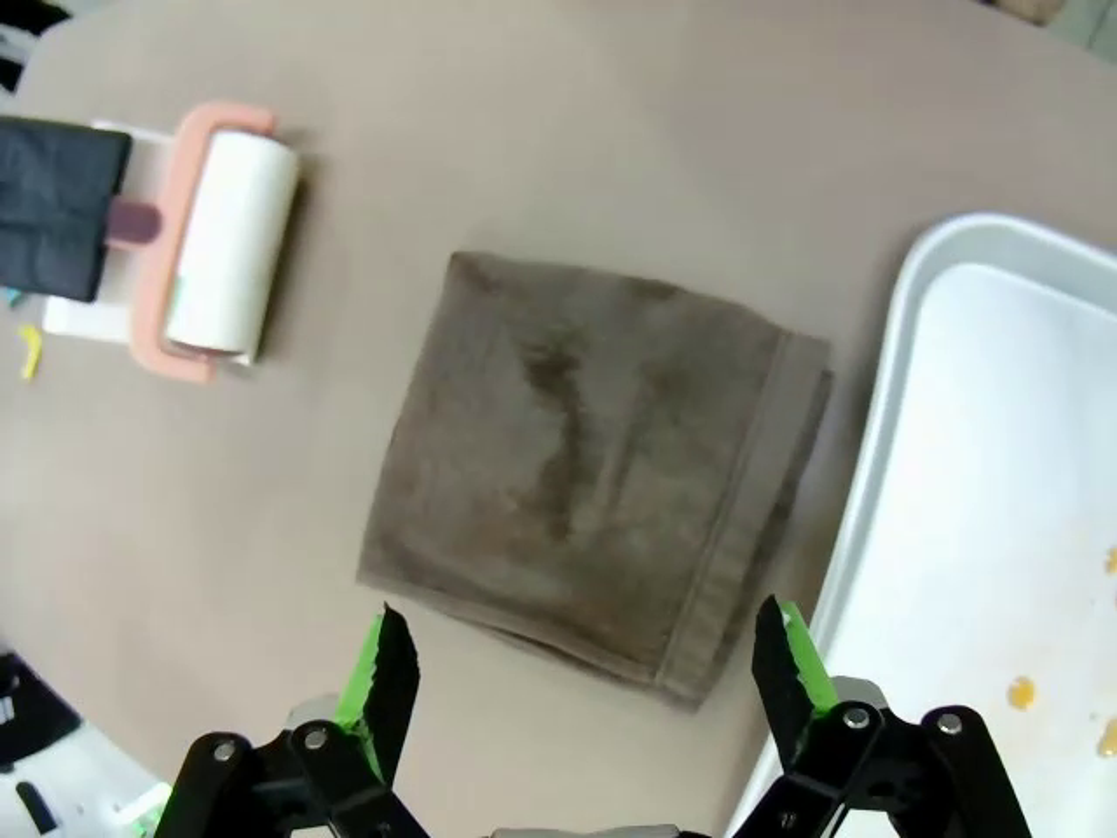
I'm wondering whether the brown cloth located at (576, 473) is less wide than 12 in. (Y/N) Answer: Y.
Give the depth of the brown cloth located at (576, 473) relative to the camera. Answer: 26.0 cm.
